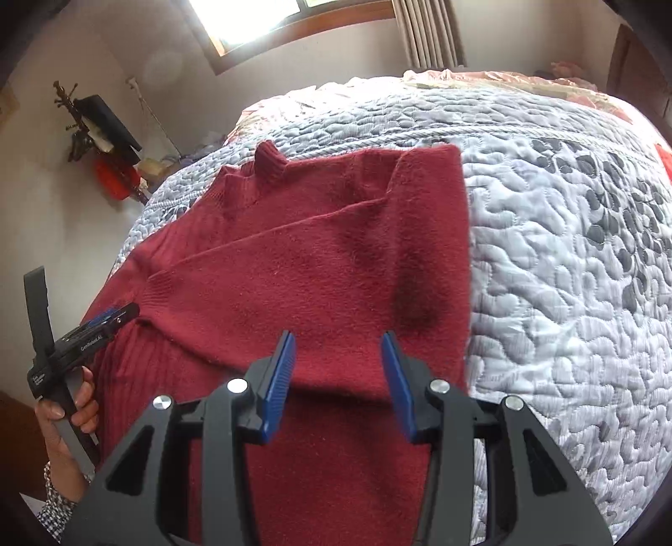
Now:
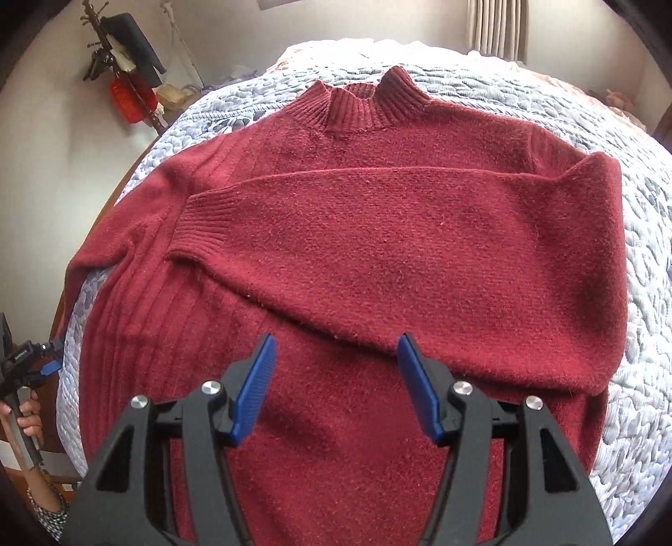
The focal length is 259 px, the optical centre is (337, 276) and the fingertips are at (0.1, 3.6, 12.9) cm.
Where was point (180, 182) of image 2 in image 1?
[143, 266]
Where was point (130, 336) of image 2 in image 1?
[118, 377]
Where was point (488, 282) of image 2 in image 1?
[301, 312]
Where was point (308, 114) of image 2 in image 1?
[214, 201]
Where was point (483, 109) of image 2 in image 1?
[335, 153]
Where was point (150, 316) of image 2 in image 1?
[129, 362]
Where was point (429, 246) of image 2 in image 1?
[265, 292]
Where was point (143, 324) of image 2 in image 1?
[125, 368]
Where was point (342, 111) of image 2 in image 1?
[232, 194]
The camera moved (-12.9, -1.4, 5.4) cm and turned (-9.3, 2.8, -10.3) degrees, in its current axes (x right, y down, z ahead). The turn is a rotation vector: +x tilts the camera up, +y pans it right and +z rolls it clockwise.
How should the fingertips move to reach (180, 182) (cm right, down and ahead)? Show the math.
Match in image 1: (143, 266)
Lens distortion: too large to triangulate
Depth ≈ 24.6 cm
Right of the camera ≈ -18.3 cm
Down from the camera ≈ -10.9 cm
From the fingertips = (right, down, depth) - fingertips = (-18.3, -10.9, 24.6) - (0.1, 3.6, 12.9) = (-18.4, -14.5, 11.7) cm
Would the fingertips close on that exact spot? no
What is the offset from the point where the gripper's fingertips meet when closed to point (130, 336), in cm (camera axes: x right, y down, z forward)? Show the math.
Match in image 1: (118, 377)
Lens distortion: too large to triangulate
Depth ≈ 17.2 cm
Right of the camera ≈ -18.6 cm
Down from the camera ≈ 5.4 cm
From the fingertips = (right, down, depth) - fingertips = (-18.6, 5.4, 17.2) - (0.1, 3.6, 12.9) = (-18.7, 1.8, 4.3) cm
Would the fingertips close on that exact spot? no
